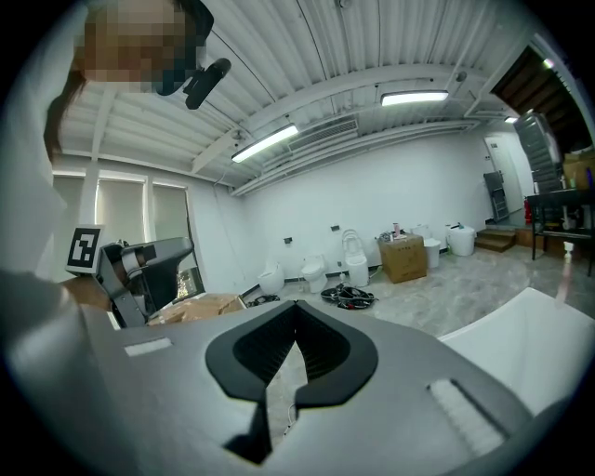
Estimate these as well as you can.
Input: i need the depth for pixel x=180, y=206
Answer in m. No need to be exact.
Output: About 2.2 metres.
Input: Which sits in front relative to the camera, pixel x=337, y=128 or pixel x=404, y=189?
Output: That would be pixel x=337, y=128.
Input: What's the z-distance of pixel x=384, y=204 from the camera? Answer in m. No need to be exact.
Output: 2.5 metres.
